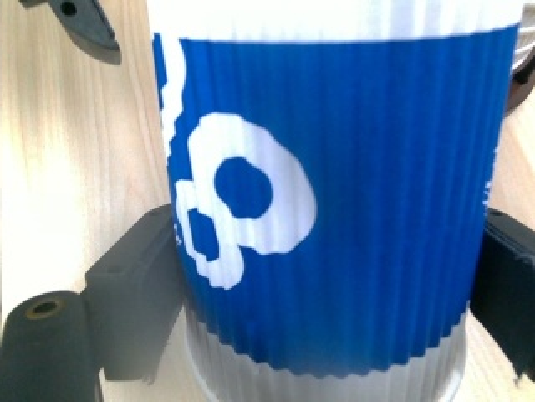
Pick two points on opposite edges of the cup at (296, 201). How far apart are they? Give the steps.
True size: about 5.4 cm
Edge pixels: (173, 201), (485, 201)
Size in the image = 485 - 173 = 312 px
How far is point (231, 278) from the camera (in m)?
0.061
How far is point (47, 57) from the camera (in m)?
0.226
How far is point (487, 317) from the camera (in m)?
0.082
